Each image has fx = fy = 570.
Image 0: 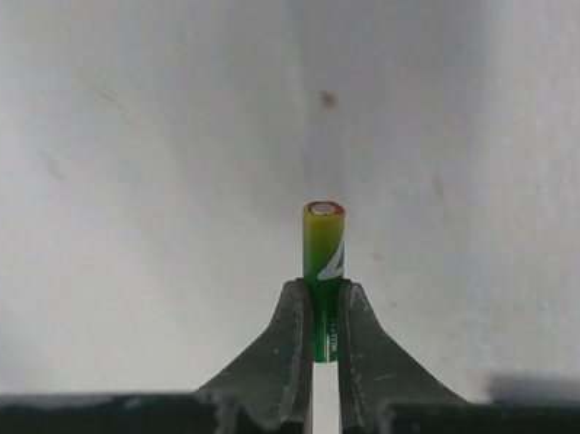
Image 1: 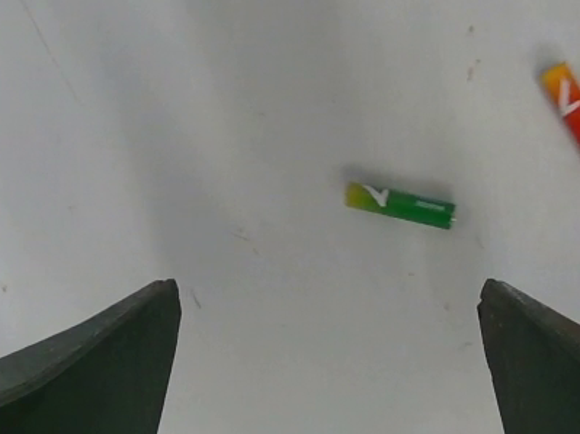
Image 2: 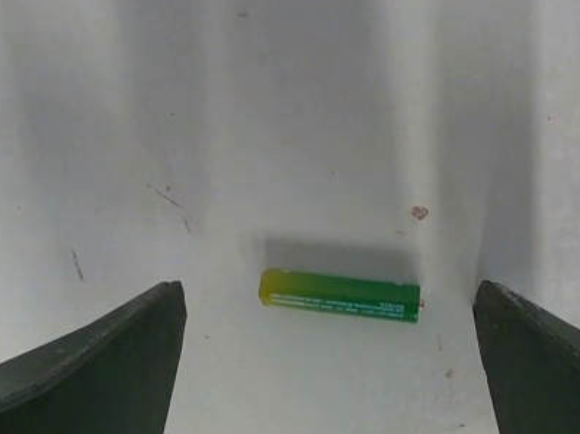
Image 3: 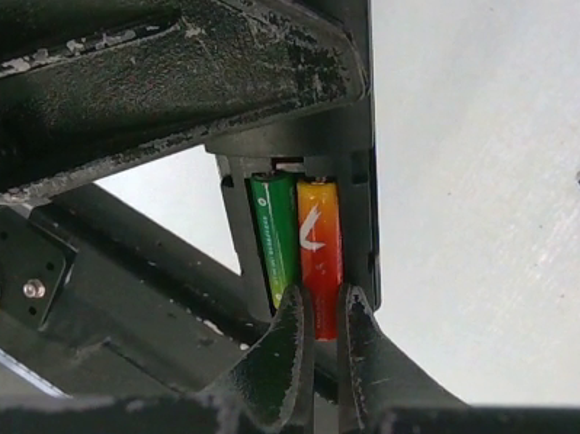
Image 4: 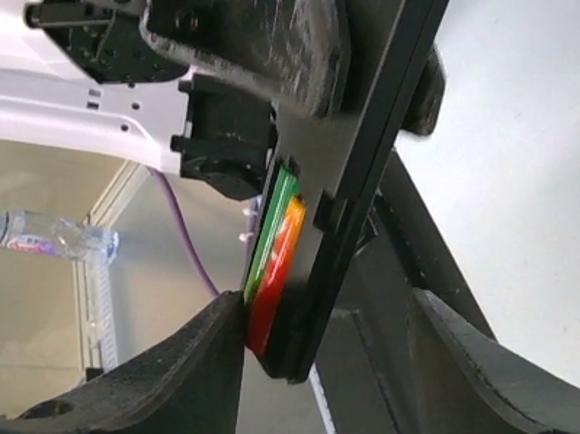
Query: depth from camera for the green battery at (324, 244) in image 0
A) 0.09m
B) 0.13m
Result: B)
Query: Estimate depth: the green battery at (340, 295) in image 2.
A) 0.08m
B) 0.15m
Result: B)
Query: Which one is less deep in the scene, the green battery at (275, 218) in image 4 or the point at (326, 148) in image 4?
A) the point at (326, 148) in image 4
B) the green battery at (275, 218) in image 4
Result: A)
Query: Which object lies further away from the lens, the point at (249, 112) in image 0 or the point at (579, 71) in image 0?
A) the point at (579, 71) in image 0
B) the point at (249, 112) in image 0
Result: B)
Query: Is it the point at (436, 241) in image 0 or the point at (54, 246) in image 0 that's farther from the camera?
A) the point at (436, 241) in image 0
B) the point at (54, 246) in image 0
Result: B)
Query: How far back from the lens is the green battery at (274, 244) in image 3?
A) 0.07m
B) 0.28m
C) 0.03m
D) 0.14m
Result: D)
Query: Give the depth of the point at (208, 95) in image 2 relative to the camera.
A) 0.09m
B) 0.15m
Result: B)
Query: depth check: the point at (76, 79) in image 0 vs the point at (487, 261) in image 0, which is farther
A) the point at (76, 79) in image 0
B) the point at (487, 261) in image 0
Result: A)
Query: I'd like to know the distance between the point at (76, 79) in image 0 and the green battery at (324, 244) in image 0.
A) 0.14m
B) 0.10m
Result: B)
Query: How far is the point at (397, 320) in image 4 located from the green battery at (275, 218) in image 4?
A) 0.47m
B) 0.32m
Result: B)
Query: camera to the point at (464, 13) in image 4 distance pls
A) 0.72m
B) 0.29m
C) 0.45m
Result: C)
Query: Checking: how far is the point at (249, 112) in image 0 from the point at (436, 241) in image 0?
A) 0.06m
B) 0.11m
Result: A)
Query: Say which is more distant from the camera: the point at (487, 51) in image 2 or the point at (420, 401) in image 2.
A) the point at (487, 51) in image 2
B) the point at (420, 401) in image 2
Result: B)
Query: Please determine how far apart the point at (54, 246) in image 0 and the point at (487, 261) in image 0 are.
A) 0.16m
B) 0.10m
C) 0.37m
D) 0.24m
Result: A)
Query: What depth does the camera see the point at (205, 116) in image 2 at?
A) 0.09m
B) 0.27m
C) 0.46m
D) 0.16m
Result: D)
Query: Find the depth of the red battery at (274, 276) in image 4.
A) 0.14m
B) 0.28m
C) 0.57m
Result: A)
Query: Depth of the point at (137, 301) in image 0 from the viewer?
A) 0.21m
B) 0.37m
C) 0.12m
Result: A)
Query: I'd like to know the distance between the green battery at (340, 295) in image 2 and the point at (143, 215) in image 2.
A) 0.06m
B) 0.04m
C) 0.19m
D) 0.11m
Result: A)
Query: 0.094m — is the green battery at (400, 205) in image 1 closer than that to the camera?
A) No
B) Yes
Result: A)
